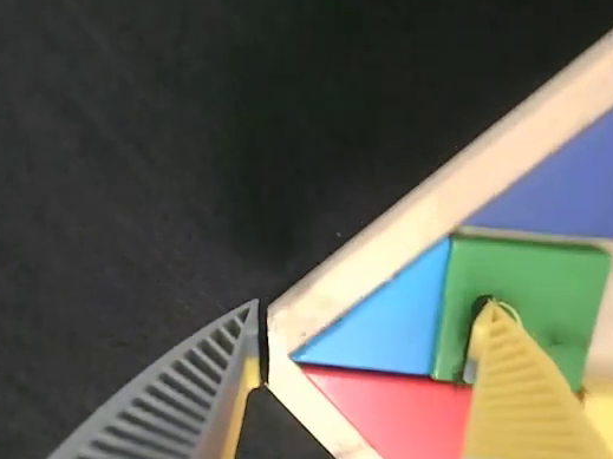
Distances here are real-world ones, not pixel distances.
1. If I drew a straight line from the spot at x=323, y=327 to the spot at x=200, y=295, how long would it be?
1.2 in
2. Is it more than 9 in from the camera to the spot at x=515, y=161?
No
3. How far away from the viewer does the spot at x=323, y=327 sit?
5.1 in
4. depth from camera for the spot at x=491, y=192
4.7 in
